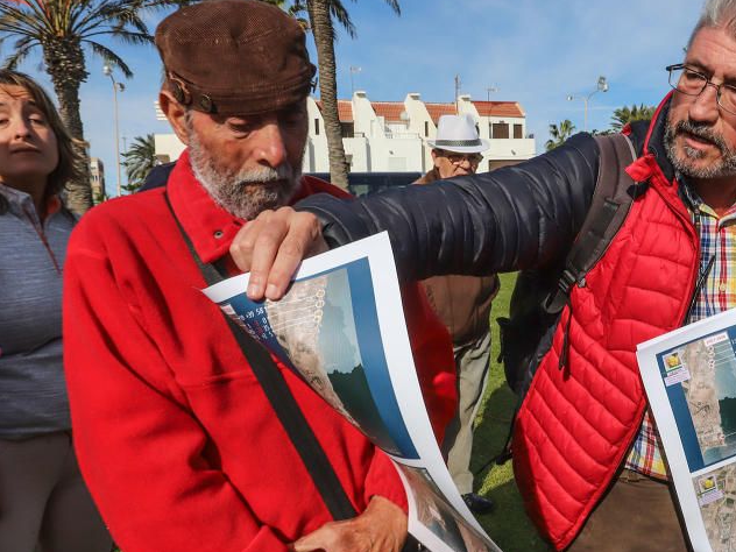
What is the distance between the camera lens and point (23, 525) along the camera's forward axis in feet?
6.44

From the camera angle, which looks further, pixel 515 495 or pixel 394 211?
pixel 515 495

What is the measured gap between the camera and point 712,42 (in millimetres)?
1338

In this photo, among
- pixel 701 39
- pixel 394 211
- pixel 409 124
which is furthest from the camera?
pixel 409 124

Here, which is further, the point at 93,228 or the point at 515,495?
the point at 515,495

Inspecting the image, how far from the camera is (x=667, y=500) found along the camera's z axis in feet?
4.83

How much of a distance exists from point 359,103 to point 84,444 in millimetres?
48771

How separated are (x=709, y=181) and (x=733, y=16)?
1.24 ft

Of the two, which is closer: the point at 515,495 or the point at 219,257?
the point at 219,257

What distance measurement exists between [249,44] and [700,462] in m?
1.32

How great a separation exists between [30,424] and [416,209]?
1531mm

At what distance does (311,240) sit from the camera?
0.97 meters

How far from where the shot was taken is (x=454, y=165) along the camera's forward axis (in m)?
4.32

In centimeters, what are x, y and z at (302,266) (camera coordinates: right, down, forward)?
(-9, -1, 91)

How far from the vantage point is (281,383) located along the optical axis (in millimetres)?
1181

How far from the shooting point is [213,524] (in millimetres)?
1093

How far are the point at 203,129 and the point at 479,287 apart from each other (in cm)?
244

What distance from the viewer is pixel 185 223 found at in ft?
4.17

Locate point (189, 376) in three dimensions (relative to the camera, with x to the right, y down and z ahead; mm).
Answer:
(-315, 183, 1145)

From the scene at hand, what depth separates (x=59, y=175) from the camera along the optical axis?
7.86ft

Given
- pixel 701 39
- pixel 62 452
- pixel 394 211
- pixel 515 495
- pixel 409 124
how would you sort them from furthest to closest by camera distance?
pixel 409 124
pixel 515 495
pixel 62 452
pixel 701 39
pixel 394 211

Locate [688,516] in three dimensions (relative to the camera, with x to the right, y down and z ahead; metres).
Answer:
(0.73, 0.55, 1.29)

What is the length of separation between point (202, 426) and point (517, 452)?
2.93 ft
